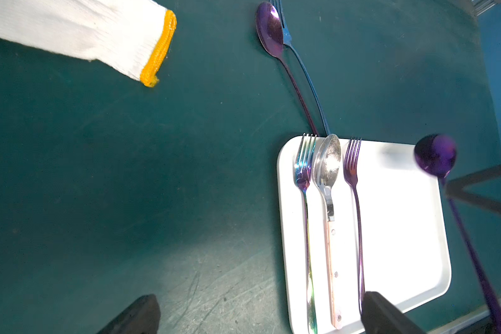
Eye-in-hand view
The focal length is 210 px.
Prompt: Side of the tray at pixel (403, 233) with respect to the end effector: left or right?
Response: Right

Prompt: How far ahead of the fingertips is the tray at pixel (403, 233), measured along the gripper's pointing direction?
Response: 17.6 centimetres

